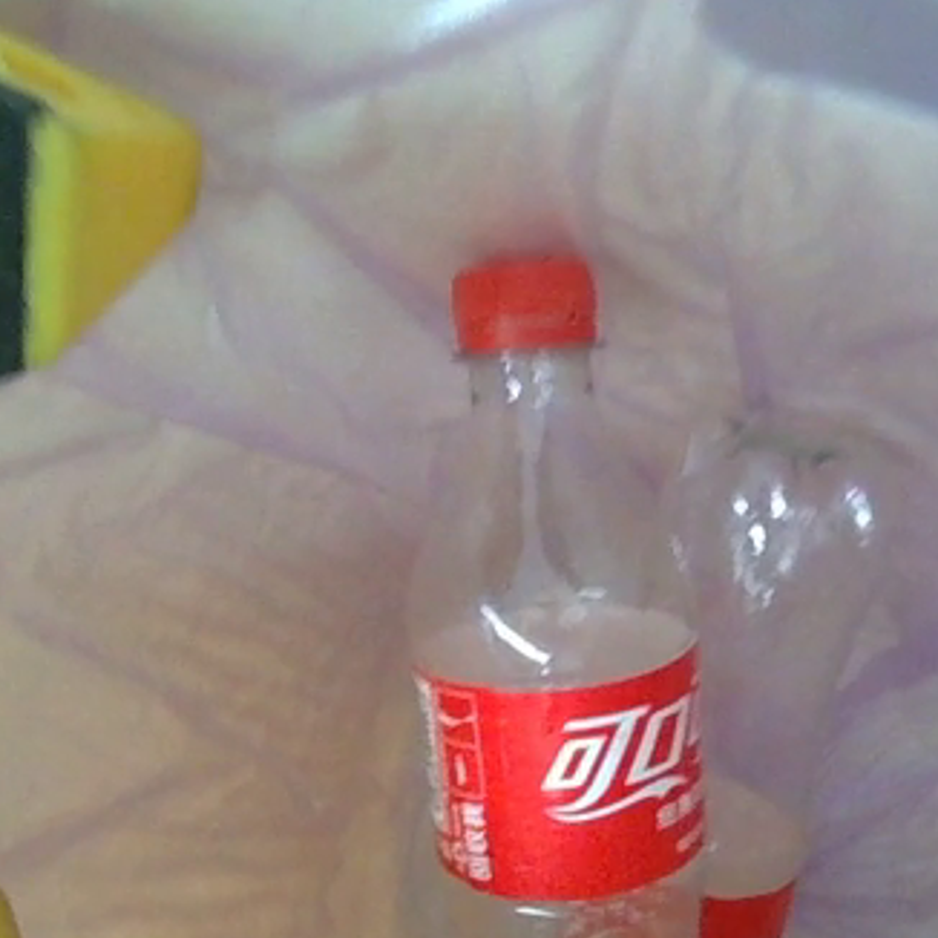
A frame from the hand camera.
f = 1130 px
[request] With a gradient filter shading the upper part of the frame, which of the red cap seen at (516, 300) or the bottle seen at (553, 651) receives heavier shading? Answer in JSON.
[reply] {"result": "the red cap"}
[request] If the gripper ignored the item closer to the image's bottom edge, which of the red cap seen at (516, 300) or the bottle seen at (553, 651) would it pick? Answer in JSON.
[reply] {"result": "the red cap"}
